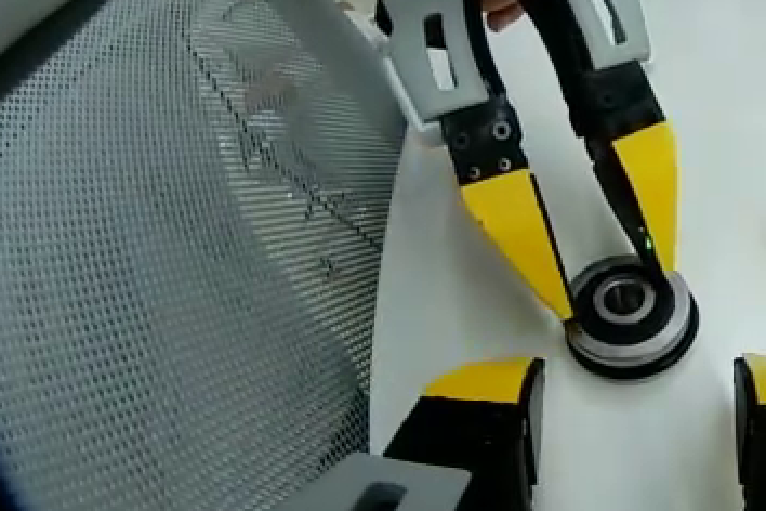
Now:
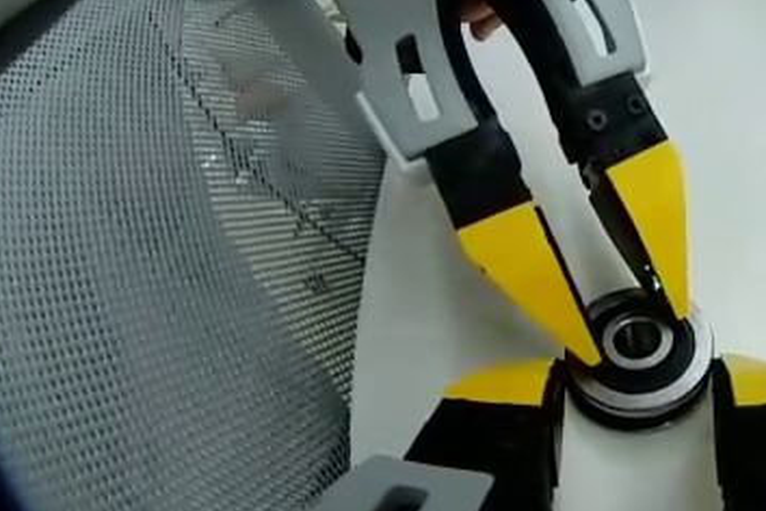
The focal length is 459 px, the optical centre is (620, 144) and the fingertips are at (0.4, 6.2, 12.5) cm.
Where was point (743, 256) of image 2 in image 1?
[725, 229]
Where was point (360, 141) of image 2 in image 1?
[370, 125]
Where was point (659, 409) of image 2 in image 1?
[640, 359]
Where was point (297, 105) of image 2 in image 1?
[305, 94]
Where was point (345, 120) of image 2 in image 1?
[357, 103]
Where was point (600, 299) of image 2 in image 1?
[595, 264]
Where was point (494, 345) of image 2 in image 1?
[498, 304]
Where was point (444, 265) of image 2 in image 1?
[453, 228]
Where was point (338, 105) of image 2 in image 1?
[350, 90]
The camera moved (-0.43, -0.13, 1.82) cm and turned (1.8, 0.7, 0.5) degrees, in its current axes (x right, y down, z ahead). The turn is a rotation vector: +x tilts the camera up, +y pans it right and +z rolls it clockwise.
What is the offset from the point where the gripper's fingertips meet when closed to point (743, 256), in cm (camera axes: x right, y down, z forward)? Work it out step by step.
In image 1: (725, 229)
Lens distortion: too large to triangulate
Depth by eye ~ 16.0 cm
Right of the camera ~ 4.5 cm
Down from the camera ~ 4.1 cm
From the fingertips = (right, down, depth) - fingertips = (4.5, 4.1, 16.0) - (0.4, 6.2, 12.5) = (4.1, -2.1, 3.5) cm
Between the fingers? no
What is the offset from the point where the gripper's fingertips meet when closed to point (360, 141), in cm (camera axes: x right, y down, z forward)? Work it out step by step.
In image 1: (370, 125)
Lens distortion: too large to triangulate
Depth by eye ~ 24.3 cm
Right of the camera ~ -15.6 cm
Down from the camera ~ -0.1 cm
From the fingertips = (right, down, depth) - fingertips = (-15.6, -0.1, 24.3) - (0.4, 6.2, 12.5) = (-16.0, -6.3, 11.8) cm
Between the fingers? no
